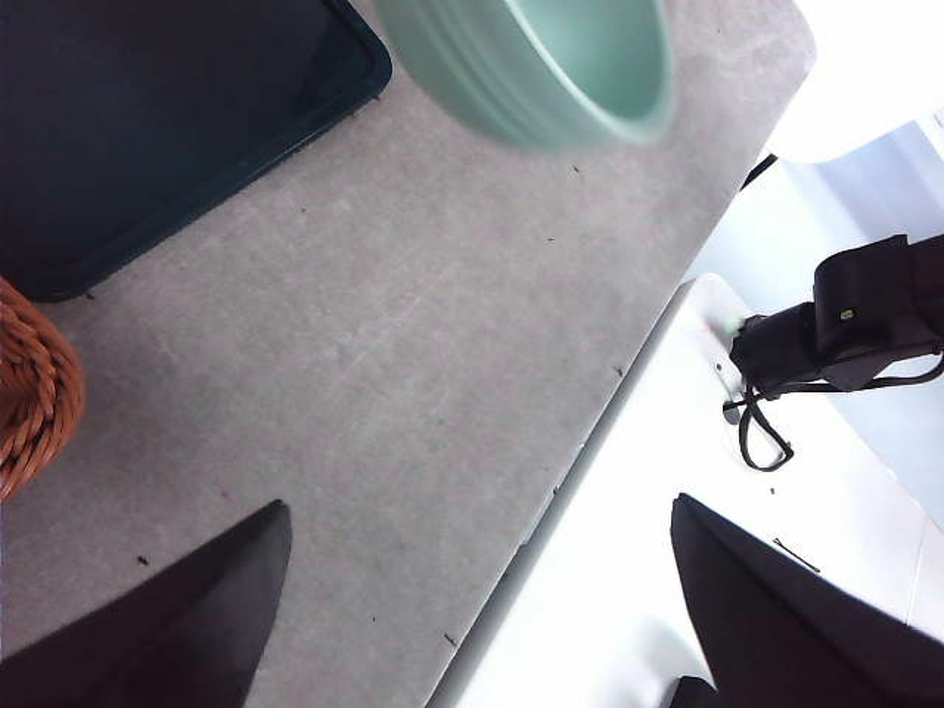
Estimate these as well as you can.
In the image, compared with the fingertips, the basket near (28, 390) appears higher.
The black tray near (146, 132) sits 30.9 centimetres from the gripper's fingertips.
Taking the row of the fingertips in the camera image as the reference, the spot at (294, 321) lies above it.
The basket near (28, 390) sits 20.4 centimetres from the gripper's fingertips.
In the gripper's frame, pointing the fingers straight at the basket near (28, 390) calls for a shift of 16.5 centimetres left and 2.6 centimetres down.
